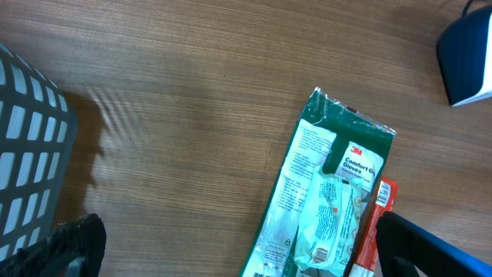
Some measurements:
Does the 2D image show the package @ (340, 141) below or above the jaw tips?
Above.
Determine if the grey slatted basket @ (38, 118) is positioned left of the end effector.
Yes.
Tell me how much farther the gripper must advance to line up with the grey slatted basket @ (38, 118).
About 119 mm.
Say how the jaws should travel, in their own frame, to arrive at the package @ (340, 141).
Right: 124 mm, down: 75 mm, forward: 221 mm.
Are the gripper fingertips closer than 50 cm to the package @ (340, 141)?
Yes.
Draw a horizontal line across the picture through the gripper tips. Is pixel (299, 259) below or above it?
Below.
